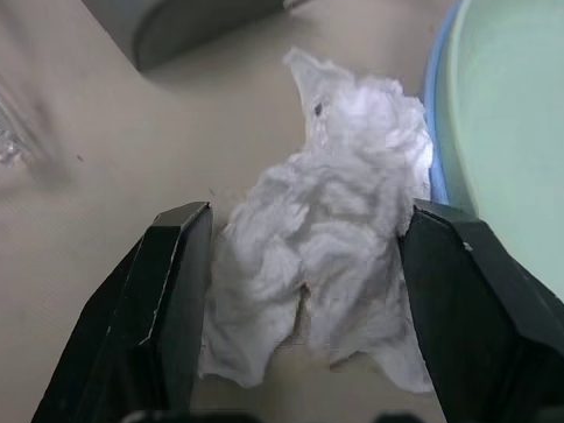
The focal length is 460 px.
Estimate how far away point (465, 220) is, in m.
0.081
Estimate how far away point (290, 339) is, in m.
0.098
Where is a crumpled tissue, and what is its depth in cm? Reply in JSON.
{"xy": [332, 233], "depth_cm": 9.7}
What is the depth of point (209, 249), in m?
0.099
